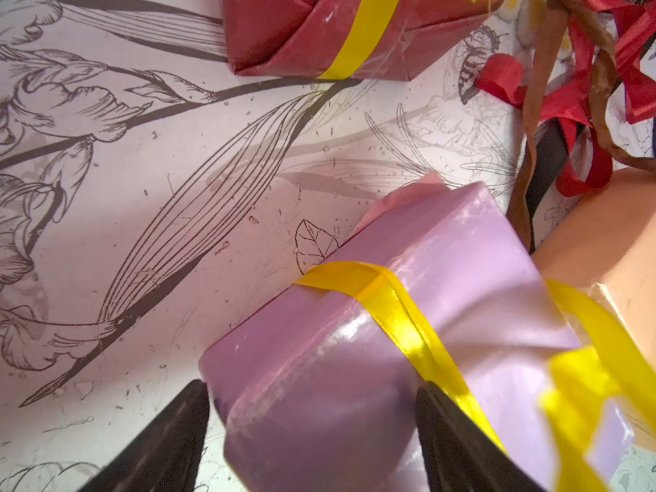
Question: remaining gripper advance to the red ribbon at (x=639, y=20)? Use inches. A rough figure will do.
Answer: 10 inches

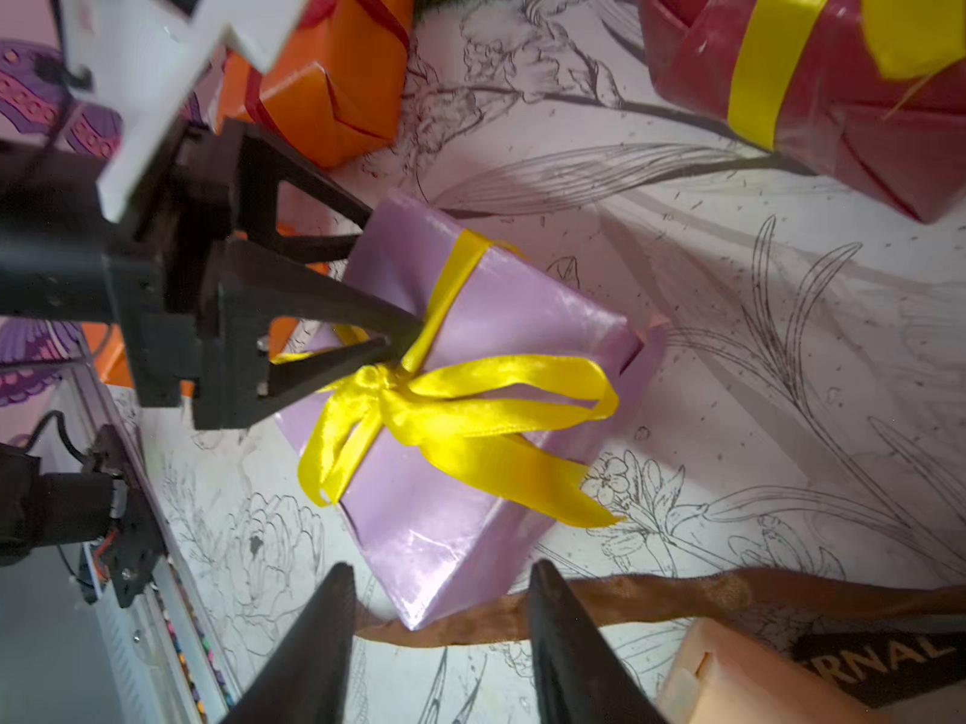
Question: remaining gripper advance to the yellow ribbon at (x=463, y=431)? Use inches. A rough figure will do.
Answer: 2 inches

